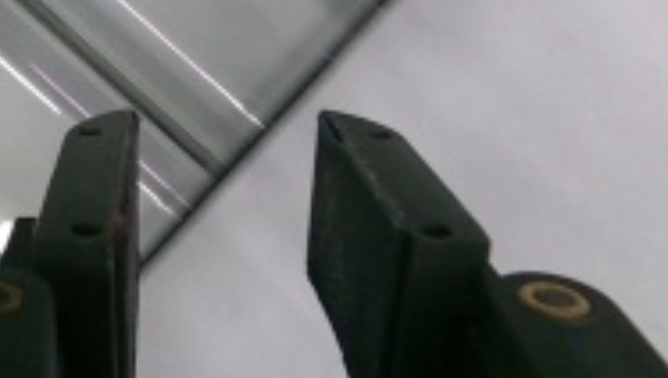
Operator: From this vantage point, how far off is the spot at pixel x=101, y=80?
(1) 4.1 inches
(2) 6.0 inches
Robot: 2
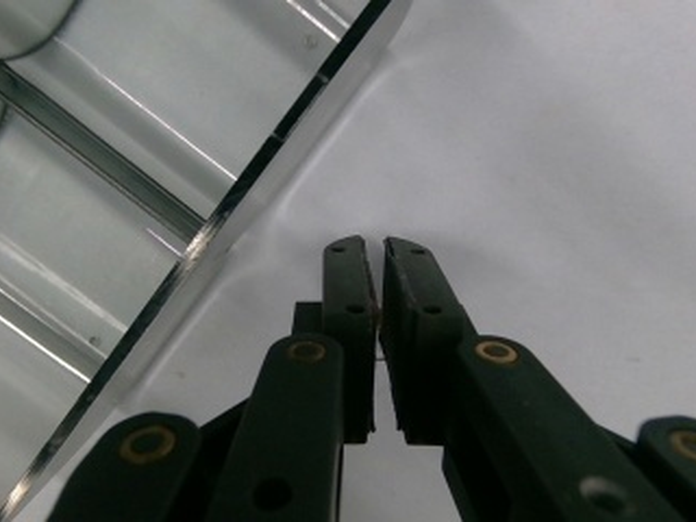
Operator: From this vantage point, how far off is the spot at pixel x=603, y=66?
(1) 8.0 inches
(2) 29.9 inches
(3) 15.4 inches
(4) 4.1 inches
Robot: 4
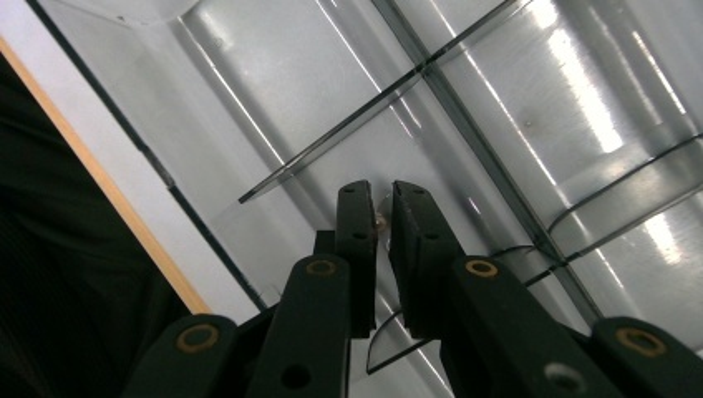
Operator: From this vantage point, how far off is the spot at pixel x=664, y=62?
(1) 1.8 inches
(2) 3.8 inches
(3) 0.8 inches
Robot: 2
